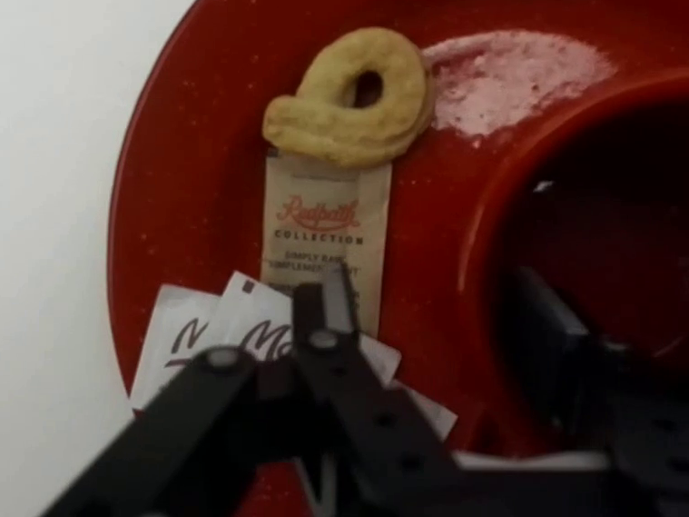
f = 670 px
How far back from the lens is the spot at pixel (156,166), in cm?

about 21.3 cm

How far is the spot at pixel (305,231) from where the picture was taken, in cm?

about 22.4 cm

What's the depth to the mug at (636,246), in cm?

about 21.7 cm

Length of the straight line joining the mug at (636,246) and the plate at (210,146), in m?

about 0.140 m

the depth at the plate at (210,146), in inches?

about 8.4 in

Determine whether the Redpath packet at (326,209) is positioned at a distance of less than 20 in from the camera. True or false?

true

